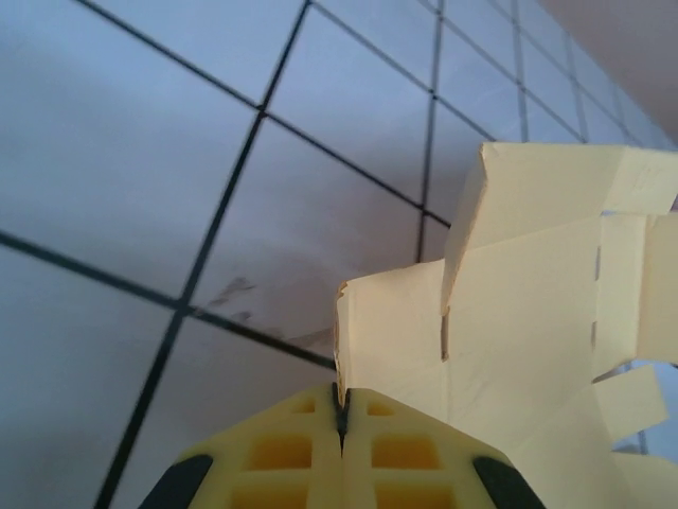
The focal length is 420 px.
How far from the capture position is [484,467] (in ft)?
0.199

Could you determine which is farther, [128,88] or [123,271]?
[128,88]

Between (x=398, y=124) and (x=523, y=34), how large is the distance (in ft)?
0.917

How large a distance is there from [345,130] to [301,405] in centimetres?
16.8

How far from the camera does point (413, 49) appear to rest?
0.290 m

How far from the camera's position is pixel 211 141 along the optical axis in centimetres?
17.1

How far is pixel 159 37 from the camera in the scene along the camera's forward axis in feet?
0.575

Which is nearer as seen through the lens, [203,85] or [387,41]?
[203,85]

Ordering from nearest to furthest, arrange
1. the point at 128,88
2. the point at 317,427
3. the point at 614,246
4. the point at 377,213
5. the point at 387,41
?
the point at 317,427
the point at 128,88
the point at 377,213
the point at 614,246
the point at 387,41

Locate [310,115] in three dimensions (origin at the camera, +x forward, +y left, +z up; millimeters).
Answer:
(209, 13, 71)

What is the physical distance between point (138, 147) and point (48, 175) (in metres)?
0.031

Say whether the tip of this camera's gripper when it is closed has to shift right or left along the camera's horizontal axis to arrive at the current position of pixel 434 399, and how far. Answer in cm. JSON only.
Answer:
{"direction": "right", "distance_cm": 3.3}

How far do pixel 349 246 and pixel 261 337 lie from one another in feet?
0.202

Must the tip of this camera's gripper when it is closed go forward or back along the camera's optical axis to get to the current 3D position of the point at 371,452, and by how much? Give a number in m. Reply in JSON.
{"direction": "back", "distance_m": 0.025}

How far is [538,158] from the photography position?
5.94 inches

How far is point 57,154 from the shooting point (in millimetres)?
136

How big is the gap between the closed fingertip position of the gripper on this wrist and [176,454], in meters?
0.063

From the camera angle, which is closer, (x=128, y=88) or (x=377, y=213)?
(x=128, y=88)

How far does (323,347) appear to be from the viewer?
0.542 feet

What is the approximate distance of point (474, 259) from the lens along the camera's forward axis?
0.497 ft

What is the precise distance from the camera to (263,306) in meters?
0.157

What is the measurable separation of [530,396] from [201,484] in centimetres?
18.3

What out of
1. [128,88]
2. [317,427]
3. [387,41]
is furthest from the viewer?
[387,41]

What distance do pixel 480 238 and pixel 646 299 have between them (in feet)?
0.599

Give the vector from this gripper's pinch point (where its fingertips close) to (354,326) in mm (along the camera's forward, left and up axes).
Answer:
(25, -4, 15)

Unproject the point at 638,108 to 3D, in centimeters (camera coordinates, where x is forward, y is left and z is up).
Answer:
(57.0, -41.4, 20.4)

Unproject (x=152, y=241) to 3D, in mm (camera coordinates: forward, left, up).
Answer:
(142, 63, 5)
